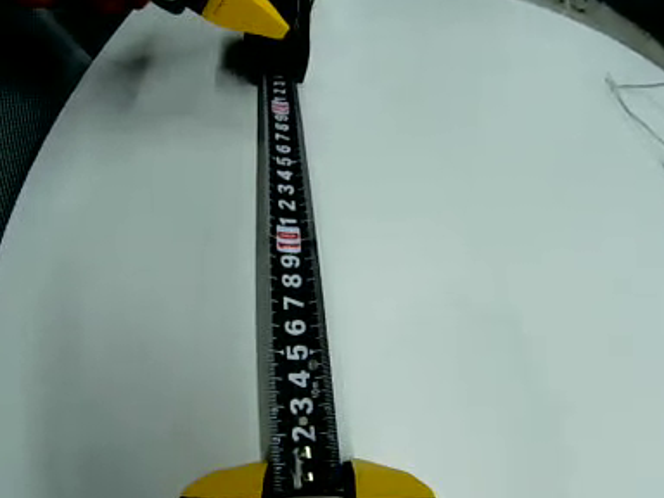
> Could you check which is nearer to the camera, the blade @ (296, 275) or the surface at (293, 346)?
the surface at (293, 346)
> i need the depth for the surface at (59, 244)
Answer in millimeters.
156 mm
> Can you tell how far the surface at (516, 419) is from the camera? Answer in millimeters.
128 mm
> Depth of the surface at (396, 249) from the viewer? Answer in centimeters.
16.6 cm
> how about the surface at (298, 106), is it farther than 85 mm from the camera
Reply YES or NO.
YES
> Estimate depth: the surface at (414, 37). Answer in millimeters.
279 mm
